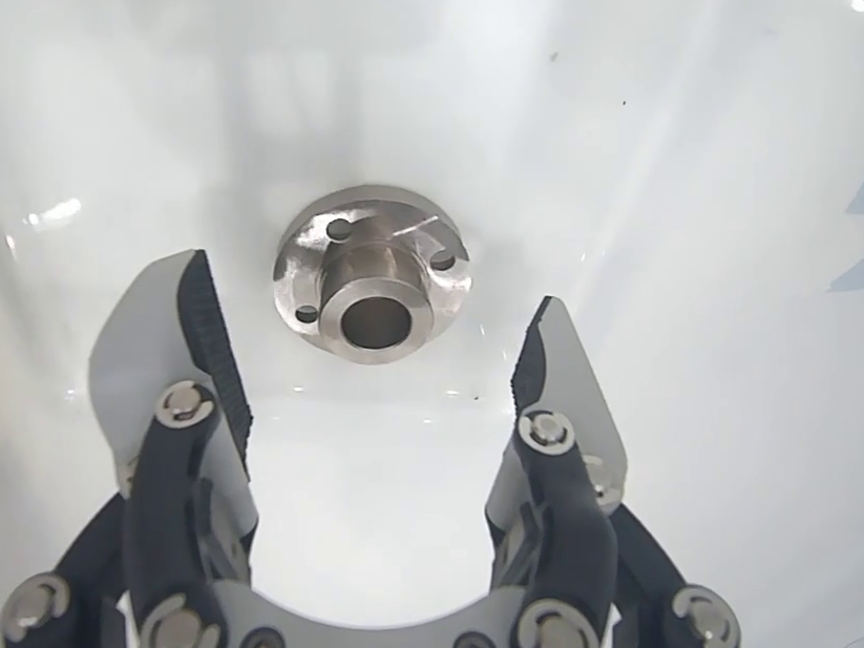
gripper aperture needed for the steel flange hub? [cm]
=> around 5.3 centimetres
